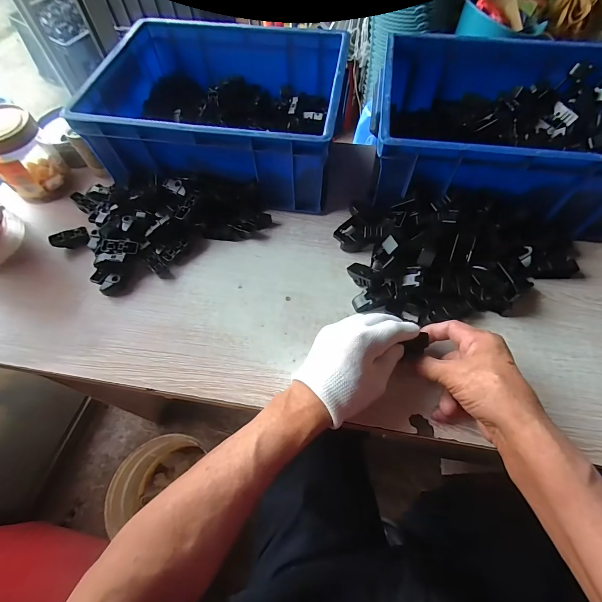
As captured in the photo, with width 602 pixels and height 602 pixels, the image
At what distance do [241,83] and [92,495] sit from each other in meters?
1.121

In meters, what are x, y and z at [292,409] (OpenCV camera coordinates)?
(-0.008, 0.100, 0.301)

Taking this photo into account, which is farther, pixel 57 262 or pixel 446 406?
pixel 57 262

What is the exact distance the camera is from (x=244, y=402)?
1.184 feet

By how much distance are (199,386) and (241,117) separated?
1.435 feet

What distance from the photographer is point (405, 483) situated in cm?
96.1

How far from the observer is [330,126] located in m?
0.384

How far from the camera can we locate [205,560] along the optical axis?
267mm

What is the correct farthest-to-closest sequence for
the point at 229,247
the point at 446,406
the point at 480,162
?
the point at 229,247
the point at 480,162
the point at 446,406

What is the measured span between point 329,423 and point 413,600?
0.193 metres

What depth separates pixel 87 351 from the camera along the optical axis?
1.273 feet

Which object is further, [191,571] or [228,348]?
[228,348]

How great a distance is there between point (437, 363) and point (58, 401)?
119.4cm

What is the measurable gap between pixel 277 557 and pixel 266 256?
39.7 centimetres

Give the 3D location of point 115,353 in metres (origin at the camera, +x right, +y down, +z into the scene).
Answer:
(-0.221, 0.062, 0.385)

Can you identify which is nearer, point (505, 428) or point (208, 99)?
point (505, 428)

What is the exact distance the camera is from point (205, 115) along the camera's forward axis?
52.3 cm

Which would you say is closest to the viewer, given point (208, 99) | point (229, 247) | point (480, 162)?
point (480, 162)

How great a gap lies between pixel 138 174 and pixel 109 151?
0.042 m

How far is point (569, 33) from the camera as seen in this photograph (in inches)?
54.28

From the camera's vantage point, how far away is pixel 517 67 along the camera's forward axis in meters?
0.493

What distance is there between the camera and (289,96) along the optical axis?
0.545 meters

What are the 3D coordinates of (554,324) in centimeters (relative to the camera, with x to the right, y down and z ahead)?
(30.8, 2.8, 39.5)
